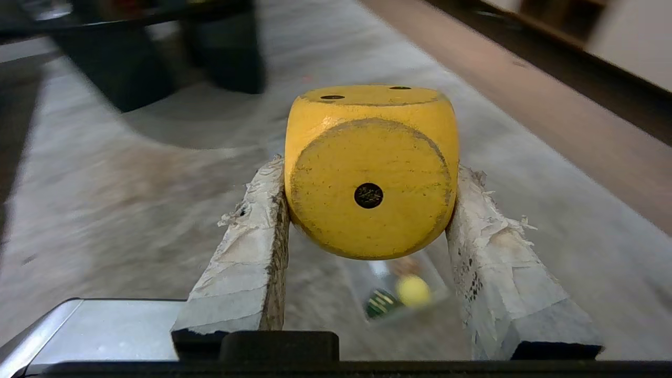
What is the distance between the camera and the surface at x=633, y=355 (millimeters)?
Roughly 648 mm from the viewpoint.
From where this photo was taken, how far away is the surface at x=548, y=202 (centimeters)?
Its depth is about 89.7 cm.
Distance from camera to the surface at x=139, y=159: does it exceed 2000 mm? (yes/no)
no
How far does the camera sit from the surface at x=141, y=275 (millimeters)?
I'd estimate 819 mm.
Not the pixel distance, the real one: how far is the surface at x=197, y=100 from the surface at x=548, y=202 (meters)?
Around 1.234 m.
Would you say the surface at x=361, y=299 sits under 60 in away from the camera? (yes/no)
yes
